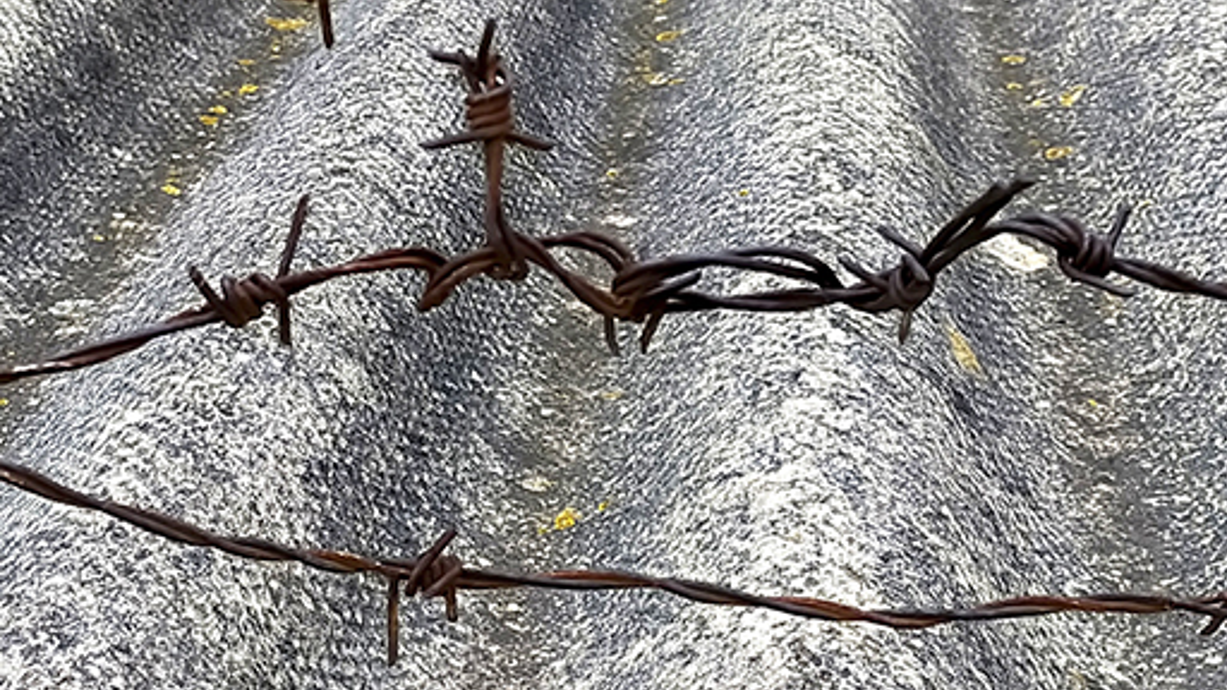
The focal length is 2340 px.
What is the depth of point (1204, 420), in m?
0.61
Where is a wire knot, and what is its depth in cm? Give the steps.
Location: (425, 585)
Endpoints: (387, 660), (456, 528)
Apparent size = √((456 - 387)² + (660 - 528)²) = 149 px
True size ≈ 3.3 cm
Depth = focal length · true size / apparent size = 2340 · 3.3 / 149 = 51.8 cm
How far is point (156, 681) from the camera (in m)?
0.52
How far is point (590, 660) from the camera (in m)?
0.56
